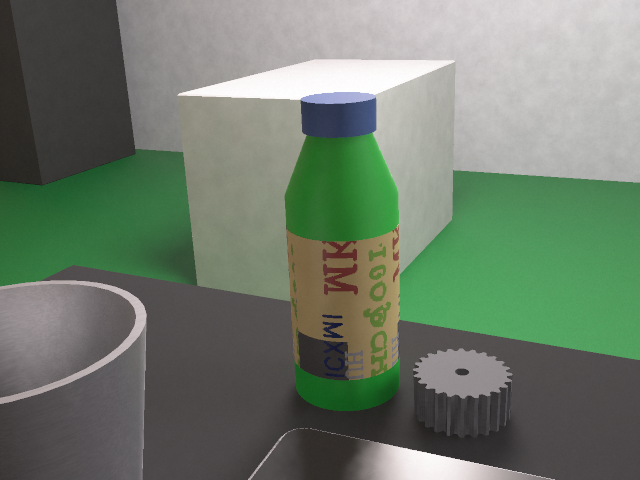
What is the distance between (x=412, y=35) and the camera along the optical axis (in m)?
3.01

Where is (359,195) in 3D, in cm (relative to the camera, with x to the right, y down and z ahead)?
(1.5, -1.7, 28.0)

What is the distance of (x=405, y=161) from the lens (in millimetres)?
1981

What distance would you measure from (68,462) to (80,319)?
6.3 centimetres

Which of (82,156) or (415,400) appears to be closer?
(415,400)

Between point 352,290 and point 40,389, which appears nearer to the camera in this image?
point 40,389

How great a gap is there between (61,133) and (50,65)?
0.30 metres

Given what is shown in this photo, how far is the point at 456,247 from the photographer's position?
88.17 inches

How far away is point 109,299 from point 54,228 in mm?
2513

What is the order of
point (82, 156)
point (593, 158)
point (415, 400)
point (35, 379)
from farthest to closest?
point (82, 156) → point (593, 158) → point (415, 400) → point (35, 379)

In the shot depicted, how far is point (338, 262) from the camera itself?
286mm

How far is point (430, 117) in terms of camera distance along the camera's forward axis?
7.013ft

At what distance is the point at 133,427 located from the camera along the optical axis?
0.21 metres

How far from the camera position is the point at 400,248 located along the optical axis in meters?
2.02

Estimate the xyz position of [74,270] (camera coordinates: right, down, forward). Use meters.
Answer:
(-0.161, 0.020, 0.477)

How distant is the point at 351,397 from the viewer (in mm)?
306

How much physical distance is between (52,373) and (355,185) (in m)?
0.13
